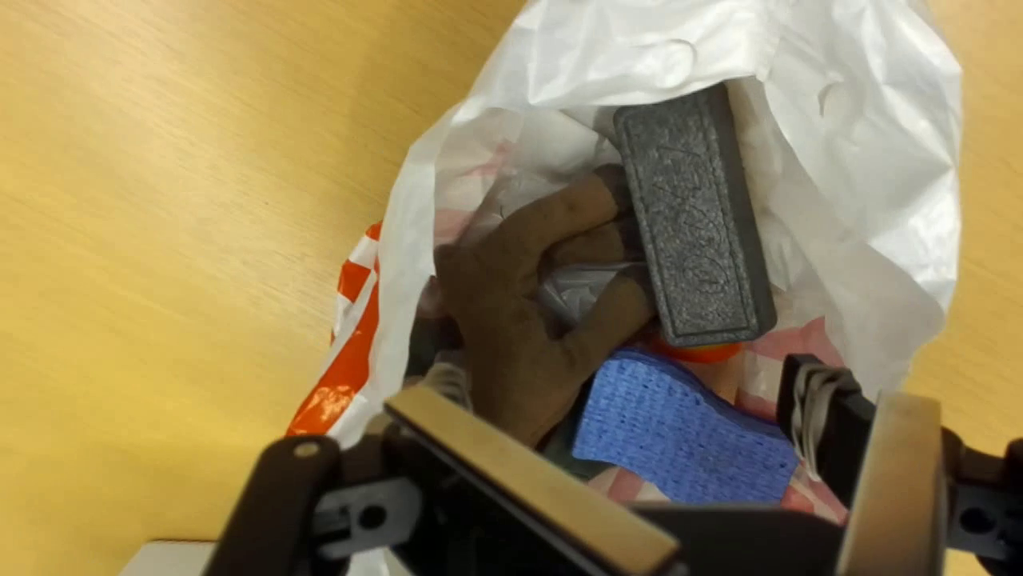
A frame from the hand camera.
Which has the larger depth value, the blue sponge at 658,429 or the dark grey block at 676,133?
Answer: Between the blue sponge at 658,429 and the dark grey block at 676,133, the greater distance from the camera belongs to the blue sponge.
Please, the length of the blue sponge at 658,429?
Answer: End to end, the blue sponge at 658,429 spans about 10.7 cm.
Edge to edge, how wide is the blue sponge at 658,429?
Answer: The real width of the blue sponge at 658,429 is roughly 6.2 cm.
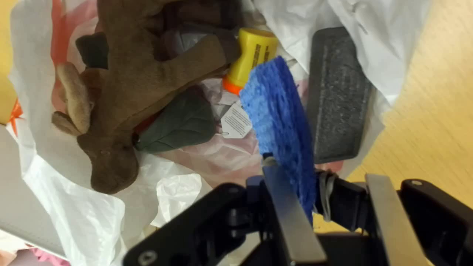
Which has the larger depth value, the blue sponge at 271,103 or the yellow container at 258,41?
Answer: Between the blue sponge at 271,103 and the yellow container at 258,41, the greater distance from the camera belongs to the yellow container.
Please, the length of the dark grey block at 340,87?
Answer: End to end, the dark grey block at 340,87 spans about 12.5 cm.
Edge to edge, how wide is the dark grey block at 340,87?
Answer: The real width of the dark grey block at 340,87 is roughly 5.4 cm.
